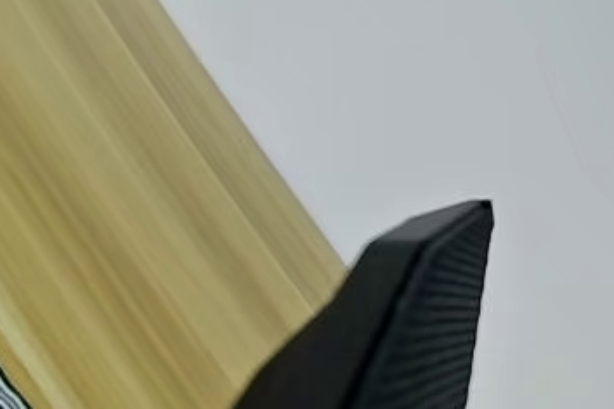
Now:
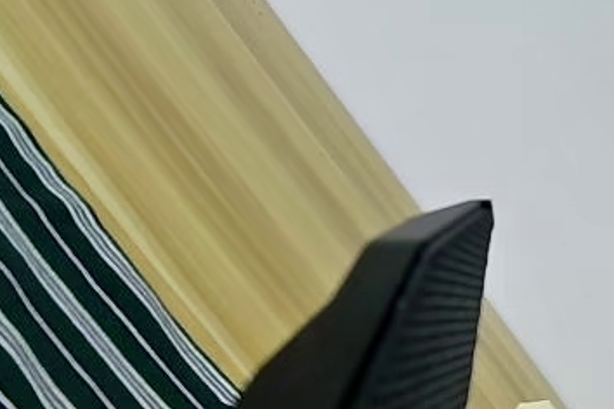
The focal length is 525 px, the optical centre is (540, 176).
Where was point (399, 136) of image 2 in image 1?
hidden
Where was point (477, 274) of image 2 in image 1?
on the gripper
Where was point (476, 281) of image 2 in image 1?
on the gripper
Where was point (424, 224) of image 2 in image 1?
on the gripper
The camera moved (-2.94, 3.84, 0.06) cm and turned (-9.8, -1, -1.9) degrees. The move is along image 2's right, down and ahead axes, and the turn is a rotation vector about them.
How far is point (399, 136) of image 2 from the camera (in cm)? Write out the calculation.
Same point in image 1: hidden, so can't triangulate
Estimated depth ≈ 61.6 cm
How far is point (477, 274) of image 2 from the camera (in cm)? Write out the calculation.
Same point in image 1: it moves with the camera, so can't triangulate
Estimated depth ≈ 9.2 cm
